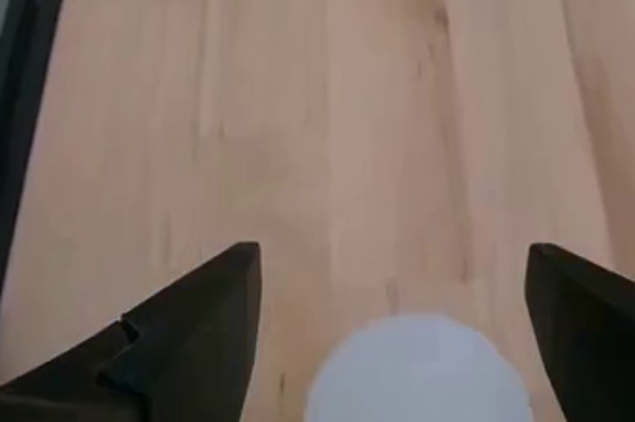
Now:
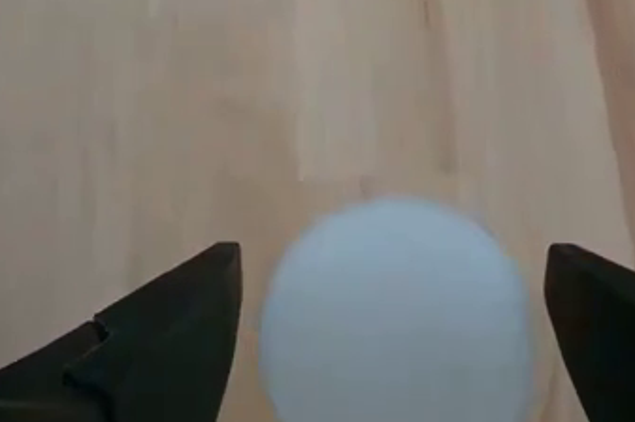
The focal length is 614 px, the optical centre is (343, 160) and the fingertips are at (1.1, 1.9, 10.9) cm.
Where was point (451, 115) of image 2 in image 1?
[466, 229]
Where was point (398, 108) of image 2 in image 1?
[419, 221]
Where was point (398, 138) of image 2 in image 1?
[419, 248]
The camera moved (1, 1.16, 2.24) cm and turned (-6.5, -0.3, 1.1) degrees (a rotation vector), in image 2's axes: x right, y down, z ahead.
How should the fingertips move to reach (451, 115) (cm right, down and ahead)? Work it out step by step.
In image 1: (466, 229)
Lens distortion: small
With the camera's turn undone = (466, 229) rotated by (6.5, 0.3, -1.1) degrees = (469, 157)
Parallax in y = 157 - 115 = 42 px
Pixels from centre = 157 - 160 = -3 px
Depth = (focal length * move down - pixels from centre * move ahead) / parallax = (614 * 1.16 - (-3) * 2.24) / 42 = (712.24 - (-6.72)) / 42 = 718.96 / 42 = 17.1 cm
Right of the camera = (x - centre x) * depth / focal length = (451 - 343) * 17.1 / 614 = 3.0 cm
Down from the camera = (y - centre y) * depth / focal length = (115 - 160) * 17.1 / 614 = -1.3 cm
From the fingertips = (right, down, depth) - fingertips = (3.0, -1.3, 17.1) - (1.1, 1.9, 10.9) = (1.9, -3.2, 6.2) cm
Between the fingers? no
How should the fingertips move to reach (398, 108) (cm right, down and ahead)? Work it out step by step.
In image 1: (419, 221)
Lens distortion: small
With the camera's turn undone = (419, 221) rotated by (6.5, 0.3, -1.1) degrees = (422, 150)
Parallax in y = 150 - 108 = 42 px
Pixels from centre = 150 - 160 = -10 px
Depth = (focal length * move down - pixels from centre * move ahead) / parallax = (614 * 1.16 - (-10) * 2.24) / 42 = (712.24 - (-22.4)) / 42 = 734.64 / 42 = 17.5 cm
Right of the camera = (x - centre x) * depth / focal length = (398 - 343) * 17.5 / 614 = 1.6 cm
Down from the camera = (y - centre y) * depth / focal length = (108 - 160) * 17.5 / 614 = -1.5 cm
From the fingertips = (right, down, depth) - fingertips = (1.6, -1.5, 17.5) - (1.1, 1.9, 10.9) = (0.5, -3.4, 6.6) cm
Between the fingers? no
